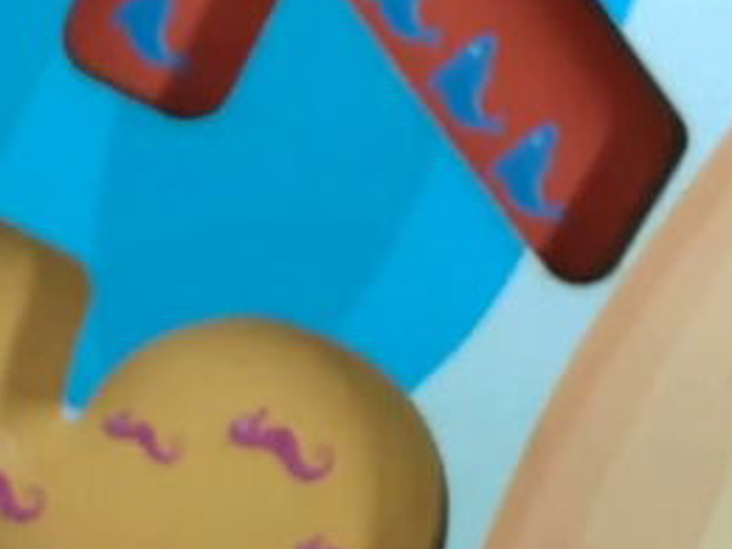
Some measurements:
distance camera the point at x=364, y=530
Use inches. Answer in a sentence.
In this image, the depth of the point at x=364, y=530 is roughly 4.5 in.
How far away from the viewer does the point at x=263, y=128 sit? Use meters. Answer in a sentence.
The distance between the lens and the point at x=263, y=128 is 0.106 m.
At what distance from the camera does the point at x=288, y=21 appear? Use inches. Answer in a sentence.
In this image, the depth of the point at x=288, y=21 is roughly 4.2 in.
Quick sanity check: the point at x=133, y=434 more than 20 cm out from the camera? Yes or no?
no
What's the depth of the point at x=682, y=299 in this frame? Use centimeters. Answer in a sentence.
The distance from the camera to the point at x=682, y=299 is 11.1 cm.
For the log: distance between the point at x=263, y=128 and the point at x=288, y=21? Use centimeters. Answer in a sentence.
The point at x=263, y=128 and the point at x=288, y=21 sit about 0.7 cm from each other.
